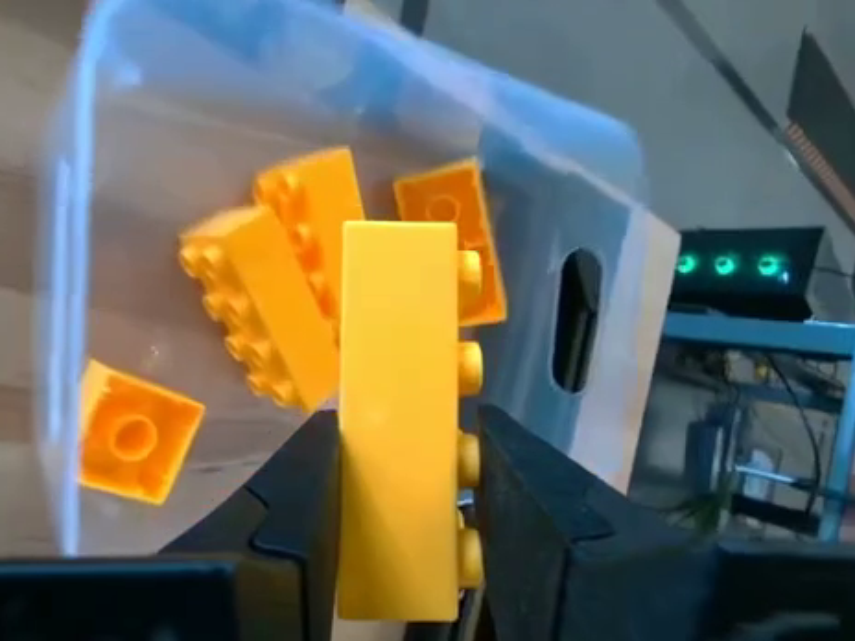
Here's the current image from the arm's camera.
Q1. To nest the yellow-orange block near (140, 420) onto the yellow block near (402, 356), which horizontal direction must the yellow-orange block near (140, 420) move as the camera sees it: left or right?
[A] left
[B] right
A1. [B] right

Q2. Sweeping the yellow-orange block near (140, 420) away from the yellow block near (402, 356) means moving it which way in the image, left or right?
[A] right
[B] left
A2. [B] left

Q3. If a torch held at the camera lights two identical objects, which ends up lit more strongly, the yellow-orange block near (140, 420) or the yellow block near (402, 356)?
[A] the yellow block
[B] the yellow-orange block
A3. [A] the yellow block

